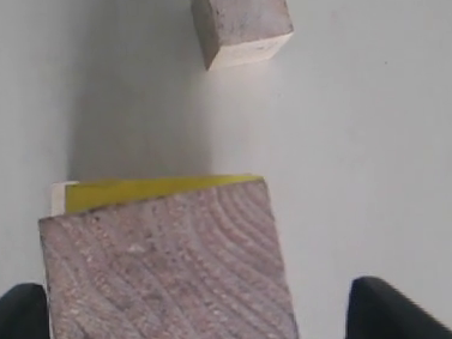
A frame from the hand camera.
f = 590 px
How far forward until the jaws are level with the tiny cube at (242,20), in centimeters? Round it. 20 centimeters forward.
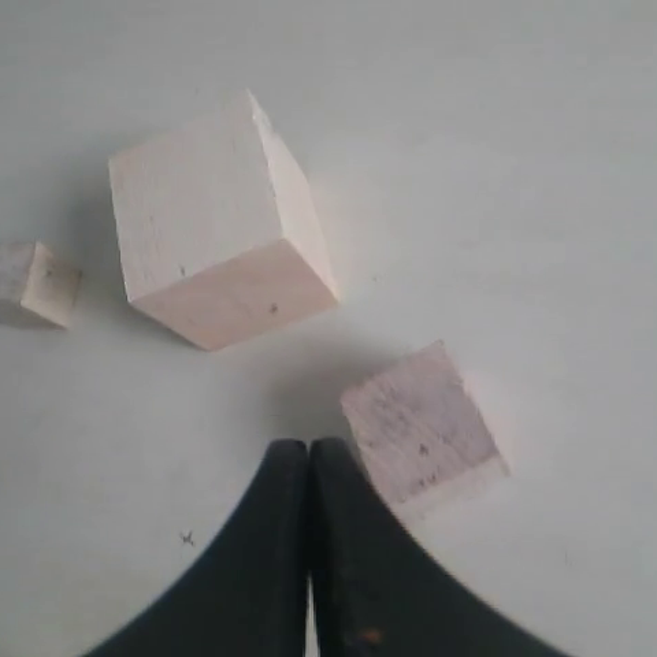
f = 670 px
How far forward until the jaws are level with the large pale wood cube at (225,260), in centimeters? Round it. 17 centimeters forward.
